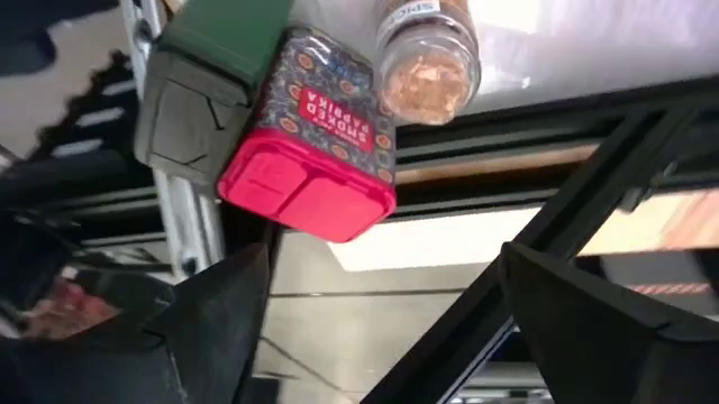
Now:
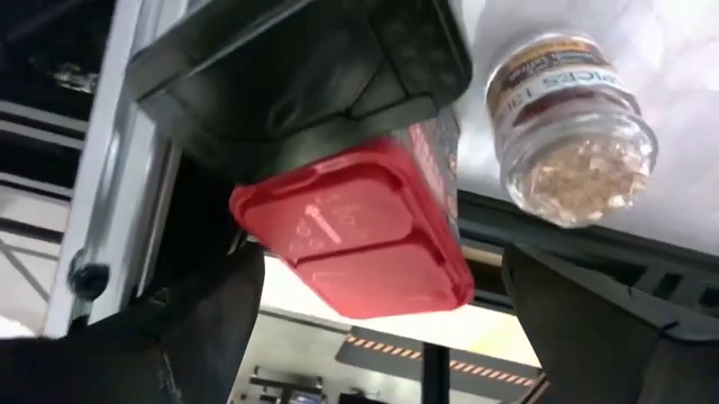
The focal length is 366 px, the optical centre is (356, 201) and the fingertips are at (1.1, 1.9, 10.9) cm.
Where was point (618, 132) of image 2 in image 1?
[435, 46]
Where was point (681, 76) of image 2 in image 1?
out of view
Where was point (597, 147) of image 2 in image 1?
[423, 62]
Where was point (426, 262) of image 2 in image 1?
[333, 186]
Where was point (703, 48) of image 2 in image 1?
out of view
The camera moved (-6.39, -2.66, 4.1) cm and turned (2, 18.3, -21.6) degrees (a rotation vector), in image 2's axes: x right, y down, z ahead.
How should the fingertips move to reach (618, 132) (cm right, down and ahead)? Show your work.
Match in image 1: (435, 46)
Lens distortion: small
With the camera's turn undone = (435, 46) rotated by (-2, -18.3, 21.6) degrees = (366, 83)
Parallax in x = 366 - 618 = -252 px
Pixels from centre = 366 - 356 = 10 px
Depth = (focal length · move right - pixels from centre · move ahead) / parallax = (366 · (-6.39) - 10 · 4.1) / (-252) = (-2338.74 - 41) / (-252) = -2379.74 / (-252) = 9.4 cm
Right of the camera = (x - centre x) · depth / focal length = (618 - 356) · 9.4 / 366 = 6.7 cm
Down from the camera = (y - centre y) · depth / focal length = (132 - 201) · 9.4 / 366 = -1.8 cm
From the fingertips = (right, down, depth) - fingertips = (6.7, -1.8, 9.4) - (1.1, 1.9, 10.9) = (5.6, -3.7, -1.5) cm
Would closing now pinch that exact spot? no
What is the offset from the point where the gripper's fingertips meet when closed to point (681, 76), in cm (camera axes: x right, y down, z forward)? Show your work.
Match in image 1: out of view, so can't triangulate
Depth by eye ≈ 12.4 cm
Right of the camera ≈ 11.2 cm
Down from the camera ≈ -4.3 cm
From the fingertips = (right, down, depth) - fingertips = (11.2, -4.3, 12.4) - (1.1, 1.9, 10.9) = (10.1, -6.2, 1.5) cm
Would closing now pinch that exact spot? no
